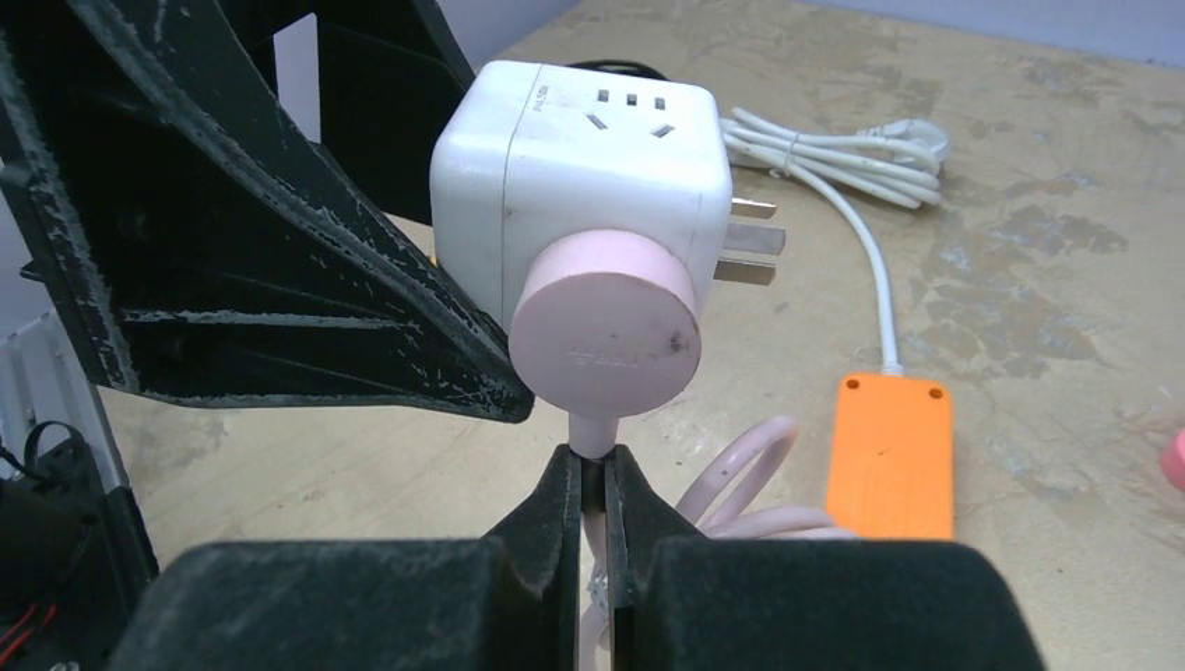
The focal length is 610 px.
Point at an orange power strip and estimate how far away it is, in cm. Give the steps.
Pixel: (890, 482)
Edge pixels: (832, 456), (952, 456)
Span in pixels = 952 − 832 = 120 px
True span ≈ 4.9 cm
Distance from the camera = focal length × true span / span in pixels = 610 × 4.9 / 120 = 24.9 cm
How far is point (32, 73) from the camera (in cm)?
7.9
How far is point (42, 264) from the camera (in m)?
0.10
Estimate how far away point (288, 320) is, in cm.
11.6
